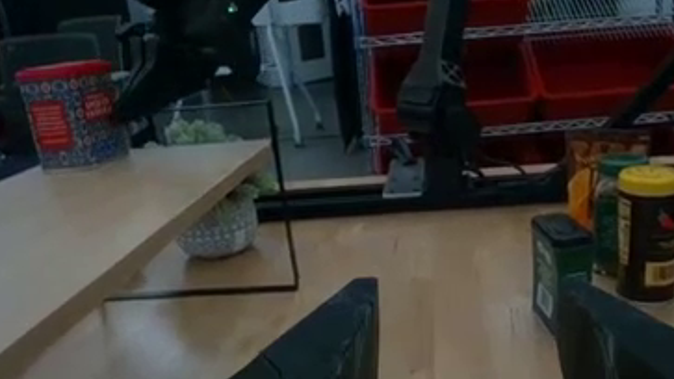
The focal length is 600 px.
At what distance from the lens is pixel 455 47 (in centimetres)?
73.1

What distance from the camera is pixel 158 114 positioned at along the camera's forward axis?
0.561 m

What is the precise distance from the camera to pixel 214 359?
500 mm

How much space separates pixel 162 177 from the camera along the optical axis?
466mm

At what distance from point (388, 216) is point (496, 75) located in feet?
4.861

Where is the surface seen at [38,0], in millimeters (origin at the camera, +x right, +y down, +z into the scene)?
(-1554, -989, 3392)

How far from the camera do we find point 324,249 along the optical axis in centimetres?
70.1

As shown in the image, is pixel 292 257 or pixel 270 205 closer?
pixel 292 257

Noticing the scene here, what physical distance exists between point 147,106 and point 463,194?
1.331 feet

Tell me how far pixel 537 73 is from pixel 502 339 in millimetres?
1715

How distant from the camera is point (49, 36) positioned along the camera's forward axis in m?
3.275

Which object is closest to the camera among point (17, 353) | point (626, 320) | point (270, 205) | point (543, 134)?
point (626, 320)

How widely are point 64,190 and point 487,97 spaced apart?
1.801 meters

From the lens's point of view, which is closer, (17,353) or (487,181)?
(17,353)

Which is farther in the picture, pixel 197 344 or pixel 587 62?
pixel 587 62

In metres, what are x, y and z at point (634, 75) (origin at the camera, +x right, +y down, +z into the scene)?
(1.062, -0.411, 2.038)

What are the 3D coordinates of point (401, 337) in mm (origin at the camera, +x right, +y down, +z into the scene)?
(54, 121, 487)

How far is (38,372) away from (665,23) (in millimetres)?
2163

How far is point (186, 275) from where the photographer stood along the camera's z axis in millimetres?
678

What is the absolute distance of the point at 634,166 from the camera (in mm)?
478

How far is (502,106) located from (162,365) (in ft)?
5.499

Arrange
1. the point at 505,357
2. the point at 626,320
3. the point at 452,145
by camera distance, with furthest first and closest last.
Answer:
the point at 452,145 → the point at 505,357 → the point at 626,320

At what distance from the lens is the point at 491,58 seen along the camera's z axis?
2.097 meters
